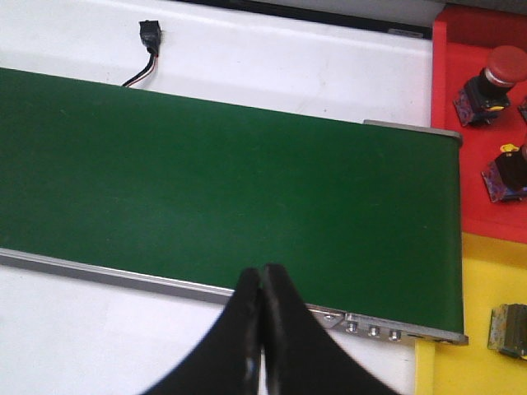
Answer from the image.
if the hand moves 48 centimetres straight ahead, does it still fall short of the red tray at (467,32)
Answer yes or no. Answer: No.
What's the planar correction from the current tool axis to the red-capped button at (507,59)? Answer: 20.1 centimetres to the right, 5.2 centimetres up.
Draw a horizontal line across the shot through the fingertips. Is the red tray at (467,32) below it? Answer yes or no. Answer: No.
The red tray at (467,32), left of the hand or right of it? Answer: Right.
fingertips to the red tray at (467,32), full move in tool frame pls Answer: 21.3 centimetres to the right, 7.4 centimetres up, 36.8 centimetres forward.
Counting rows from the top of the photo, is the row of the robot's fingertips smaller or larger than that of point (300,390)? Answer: Smaller.
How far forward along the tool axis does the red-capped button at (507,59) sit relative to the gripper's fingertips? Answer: 26.1 centimetres.
